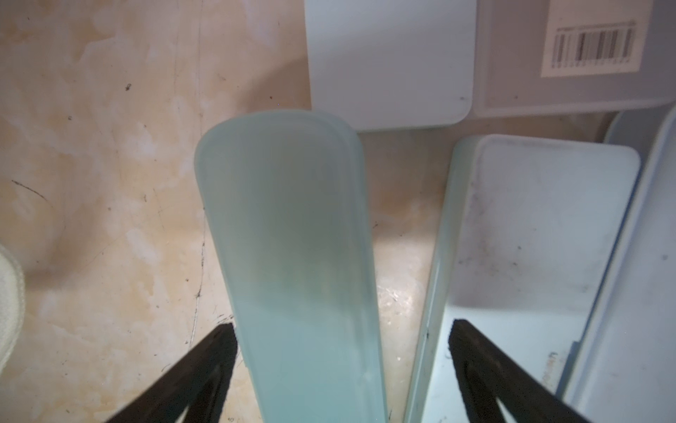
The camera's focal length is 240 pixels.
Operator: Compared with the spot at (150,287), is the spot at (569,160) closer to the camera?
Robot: yep
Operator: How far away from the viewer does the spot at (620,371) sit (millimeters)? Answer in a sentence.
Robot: Measured from the camera, the spot at (620,371) is 99 millimetres away.
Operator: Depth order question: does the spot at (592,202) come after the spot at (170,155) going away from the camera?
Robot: nope
